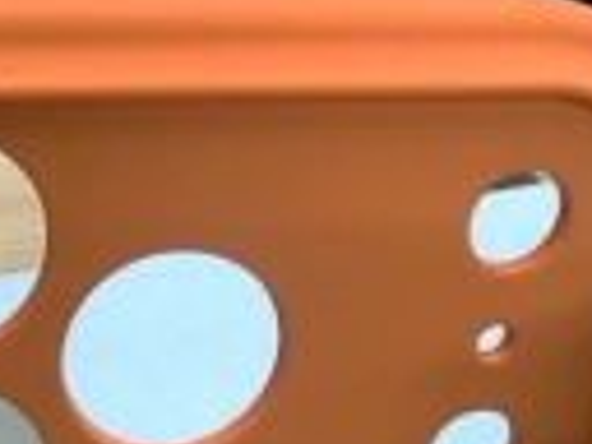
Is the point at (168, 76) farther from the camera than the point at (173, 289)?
No.
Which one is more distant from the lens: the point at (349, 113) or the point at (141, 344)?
The point at (141, 344).
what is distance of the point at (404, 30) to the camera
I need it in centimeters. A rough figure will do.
7 cm.
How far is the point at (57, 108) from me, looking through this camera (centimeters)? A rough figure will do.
6 cm.
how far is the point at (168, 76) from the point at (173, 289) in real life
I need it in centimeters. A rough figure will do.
32 cm.
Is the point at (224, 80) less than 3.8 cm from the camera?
No.
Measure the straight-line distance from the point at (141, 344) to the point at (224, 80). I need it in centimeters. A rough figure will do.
30 cm.
